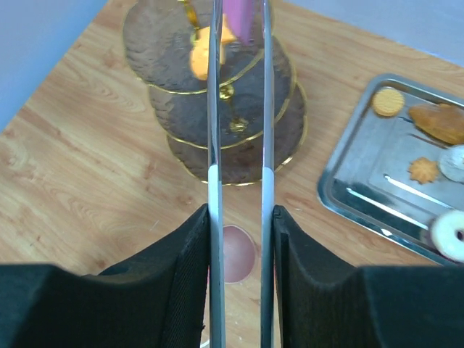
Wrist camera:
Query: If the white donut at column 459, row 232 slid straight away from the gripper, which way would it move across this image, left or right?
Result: right
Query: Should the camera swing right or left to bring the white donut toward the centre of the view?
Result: right
